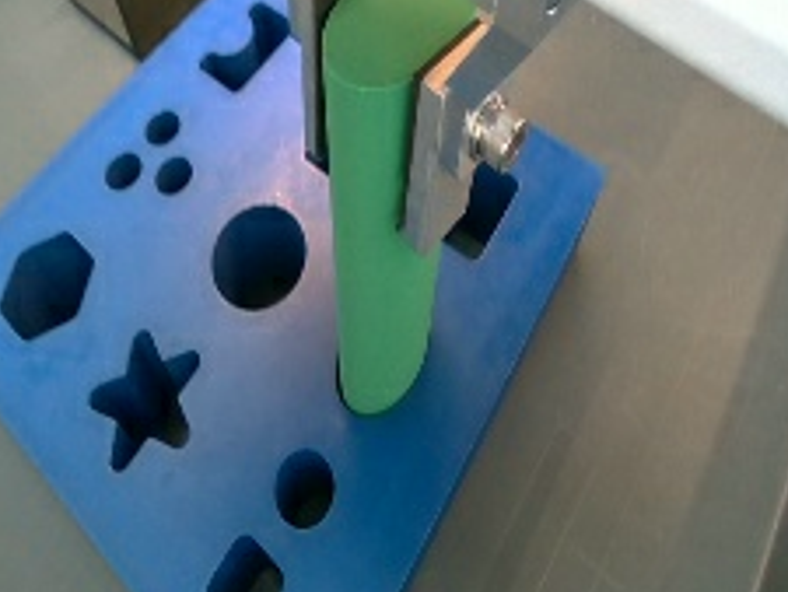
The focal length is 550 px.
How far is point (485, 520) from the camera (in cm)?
24.5
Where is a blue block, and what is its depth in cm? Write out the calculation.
Pixel: (148, 320)
Edges: (14, 202), (465, 472)
Span in the image = √((465 - 14)² + (472 - 202)²) = 526 px
True span ≈ 23.2 cm
Depth = focal length × true span / span in the image = 550 × 23.2 / 526 = 24.3 cm
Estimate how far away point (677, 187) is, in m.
0.311
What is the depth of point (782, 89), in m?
0.064
